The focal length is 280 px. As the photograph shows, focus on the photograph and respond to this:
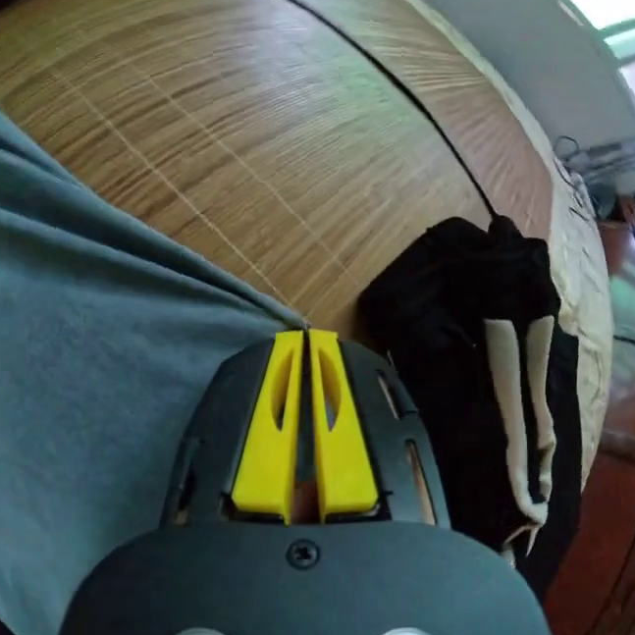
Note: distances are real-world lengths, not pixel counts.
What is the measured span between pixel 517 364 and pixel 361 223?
200 mm

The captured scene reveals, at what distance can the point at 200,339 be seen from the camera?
0.518 ft

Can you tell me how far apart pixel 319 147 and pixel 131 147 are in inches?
6.49

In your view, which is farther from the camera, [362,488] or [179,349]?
[179,349]

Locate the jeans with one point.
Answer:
[33,309]

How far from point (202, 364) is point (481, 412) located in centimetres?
23.2

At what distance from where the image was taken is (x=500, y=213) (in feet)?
1.289

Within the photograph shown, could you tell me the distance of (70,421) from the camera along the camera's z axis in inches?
4.45

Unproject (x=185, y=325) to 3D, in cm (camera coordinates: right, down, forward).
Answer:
(-7.8, 0.3, 15.4)

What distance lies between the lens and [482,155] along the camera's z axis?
1.352 feet

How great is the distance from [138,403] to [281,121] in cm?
26.0

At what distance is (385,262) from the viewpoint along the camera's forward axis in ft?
0.808

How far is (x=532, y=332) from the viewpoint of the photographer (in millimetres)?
223

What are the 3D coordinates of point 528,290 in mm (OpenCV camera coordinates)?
(214, -33, 234)

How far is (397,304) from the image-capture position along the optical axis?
0.219 metres

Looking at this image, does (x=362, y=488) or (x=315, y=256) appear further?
(x=315, y=256)

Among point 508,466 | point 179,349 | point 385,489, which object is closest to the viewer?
point 385,489

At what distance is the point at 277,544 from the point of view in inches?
1.65
